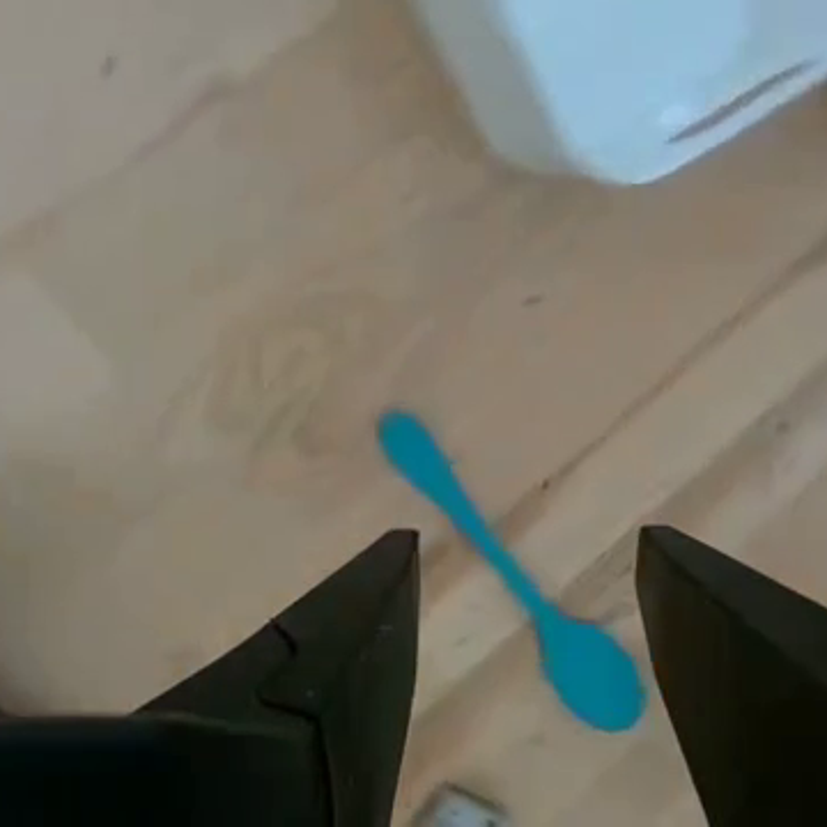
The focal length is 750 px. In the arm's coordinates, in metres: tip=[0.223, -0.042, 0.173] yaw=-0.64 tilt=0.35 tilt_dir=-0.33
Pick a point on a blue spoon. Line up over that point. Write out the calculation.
Blue spoon: pixel (593, 676)
Spot straight below the gripper: (324, 364)
Offset right in the image ≈ 0.111 m
Offset up in the image ≈ -0.146 m
Image right, in the arm's axes = (cos(yaw), sin(yaw)) = (cos(-0.64), sin(-0.64)) = (0.802, -0.597)
Image up, in the arm's axes = (-sin(yaw), cos(yaw)) = (0.597, 0.802)
Move = offset right × image right + offset up × image up = 0.111 × (0.802, -0.597) + (-0.146) × (0.597, 0.802) = (0.002, -0.183) m
Target = tip + move = (0.223, -0.042) + (0.002, -0.183) = (0.225, -0.225) m
Length of the move = √(0.002² + (-0.183)²) = 0.183 m
Lined up already (within 0.02 m)? 0.183 ≥ 0.02, so no
